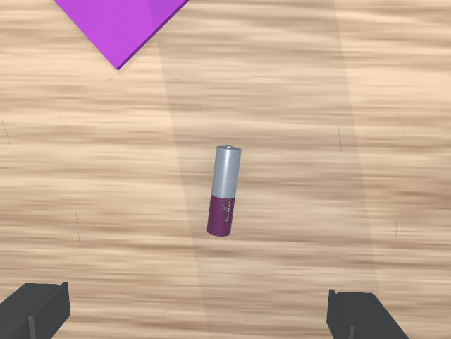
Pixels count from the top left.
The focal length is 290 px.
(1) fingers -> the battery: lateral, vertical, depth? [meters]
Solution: right by 0.005, up by 0.006, forward by 0.119
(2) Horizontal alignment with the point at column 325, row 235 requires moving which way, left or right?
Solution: right
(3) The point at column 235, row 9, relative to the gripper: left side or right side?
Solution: right
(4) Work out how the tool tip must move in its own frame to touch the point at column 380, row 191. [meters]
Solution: right by 0.125, up by 0.001, forward by 0.137
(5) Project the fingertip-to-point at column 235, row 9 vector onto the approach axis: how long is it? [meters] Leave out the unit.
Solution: 0.138
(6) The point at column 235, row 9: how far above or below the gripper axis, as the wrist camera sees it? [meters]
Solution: up by 0.131
